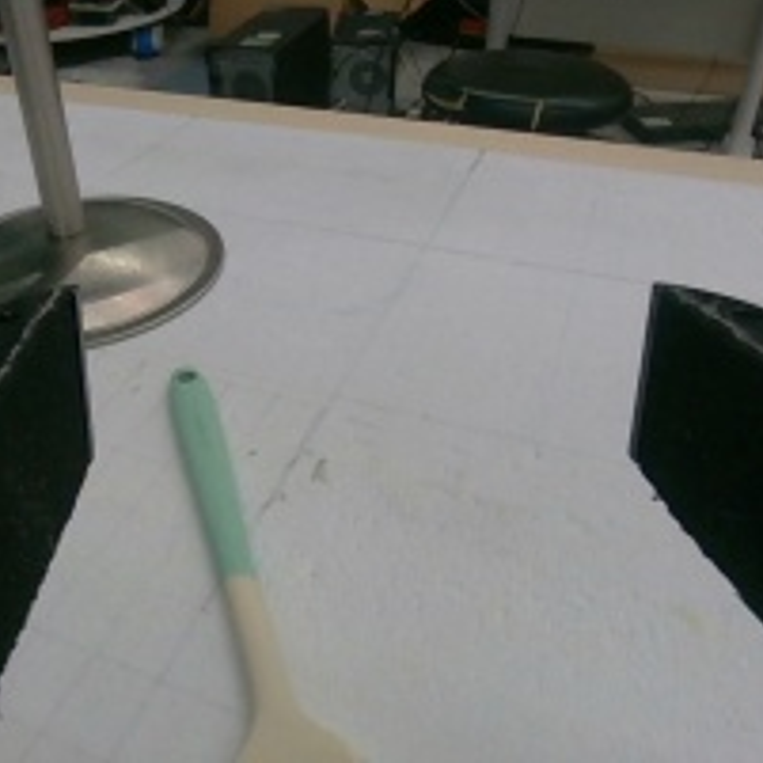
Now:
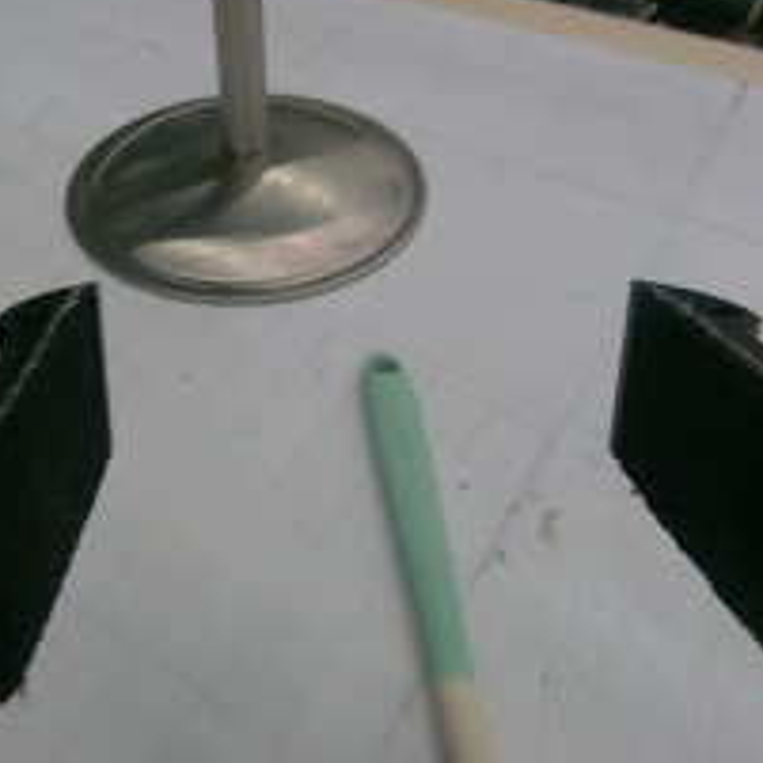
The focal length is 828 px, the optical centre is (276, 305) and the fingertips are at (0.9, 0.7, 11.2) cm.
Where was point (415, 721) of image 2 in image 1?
[211, 617]
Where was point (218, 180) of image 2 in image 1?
[46, 262]
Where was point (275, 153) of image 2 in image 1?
[95, 237]
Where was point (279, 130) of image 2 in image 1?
[98, 220]
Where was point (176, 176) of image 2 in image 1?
[10, 263]
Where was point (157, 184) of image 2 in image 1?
out of view
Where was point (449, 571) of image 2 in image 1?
[239, 512]
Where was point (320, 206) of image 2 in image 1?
[133, 272]
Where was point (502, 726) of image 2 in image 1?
[281, 609]
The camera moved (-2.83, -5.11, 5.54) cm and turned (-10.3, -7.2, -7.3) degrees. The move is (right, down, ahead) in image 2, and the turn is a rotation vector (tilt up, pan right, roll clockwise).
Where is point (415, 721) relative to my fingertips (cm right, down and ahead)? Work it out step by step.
Same point in image 1: (211, 617)
Lens distortion: small
With the camera's turn undone = (211, 617) rotated by (10.3, 7.2, 7.3) degrees = (288, 452)
Parallax in y = 452 - 721 = -269 px
Pixels from centre = 452 - 305 = 147 px
Depth = (focal length * move down - pixels from centre * move ahead) / parallax = (828 * (-5.11) - 147 * 5.54) / (-269) = (-4231.08 - 814.38) / (-269) = -5045.46 / (-269) = 18.8 cm
Right of the camera = (x - centre x) * depth / focal length = (415 - 276) * 18.8 / 828 = 3.2 cm
Down from the camera = (y - centre y) * depth / focal length = (721 - 305) * 18.8 / 828 = 9.4 cm
From the fingertips = (right, down, depth) - fingertips = (3.2, 9.4, 18.8) - (0.9, 0.7, 11.2) = (2.3, 8.7, 7.6) cm
Between the fingers? no
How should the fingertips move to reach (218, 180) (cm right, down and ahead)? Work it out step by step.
Same point in image 1: (46, 262)
Lens distortion: small
With the camera's turn undone = (46, 262) rotated by (10.3, 7.2, 7.3) degrees = (167, 90)
Parallax in y = 90 - 180 = -90 px
Pixels from centre = 90 - 305 = -215 px
Depth = (focal length * move down - pixels from centre * move ahead) / parallax = (828 * (-5.11) - (-215) * 5.54) / (-90) = (-4231.08 - (-1191.1)) / (-90) = -3039.98 / (-90) = 33.8 cm
Right of the camera = (x - centre x) * depth / focal length = (218 - 276) * 33.8 / 828 = -2.4 cm
Down from the camera = (y - centre y) * depth / focal length = (180 - 305) * 33.8 / 828 = -5.1 cm
From the fingertips = (right, down, depth) - fingertips = (-2.4, -5.1, 33.8) - (0.9, 0.7, 11.2) = (-3.3, -5.8, 22.6) cm
Between the fingers? no
